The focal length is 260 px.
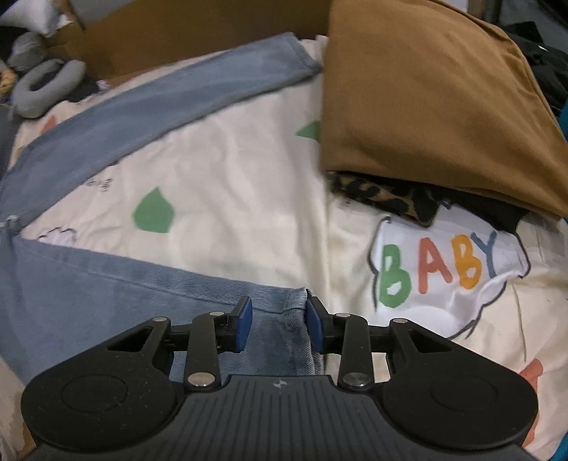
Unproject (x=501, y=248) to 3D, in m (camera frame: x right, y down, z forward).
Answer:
(0.198, 0.010, 0.174)

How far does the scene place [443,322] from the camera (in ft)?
0.549

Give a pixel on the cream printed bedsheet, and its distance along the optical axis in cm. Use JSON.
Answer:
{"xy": [249, 199], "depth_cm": 24.9}

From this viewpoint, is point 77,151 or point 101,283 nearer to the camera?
point 101,283

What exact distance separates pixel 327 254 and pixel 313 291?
3.1 cm

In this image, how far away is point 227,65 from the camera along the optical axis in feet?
1.266

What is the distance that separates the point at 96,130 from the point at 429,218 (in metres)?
0.567

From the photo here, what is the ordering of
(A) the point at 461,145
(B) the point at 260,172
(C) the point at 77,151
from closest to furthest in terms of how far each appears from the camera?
1. (A) the point at 461,145
2. (B) the point at 260,172
3. (C) the point at 77,151

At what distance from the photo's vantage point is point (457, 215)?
195 mm

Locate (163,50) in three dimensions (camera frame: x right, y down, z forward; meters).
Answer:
(-0.300, -0.482, 0.499)

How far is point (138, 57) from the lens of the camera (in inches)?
20.67

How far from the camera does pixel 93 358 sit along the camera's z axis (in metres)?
0.054

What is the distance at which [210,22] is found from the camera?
40.8 cm

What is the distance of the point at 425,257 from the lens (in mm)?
190

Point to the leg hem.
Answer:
(280,301)

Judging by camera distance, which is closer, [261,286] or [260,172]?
[261,286]

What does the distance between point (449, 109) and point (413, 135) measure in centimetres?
4.1

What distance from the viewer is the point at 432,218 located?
192 millimetres

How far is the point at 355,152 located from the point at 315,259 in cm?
9.0
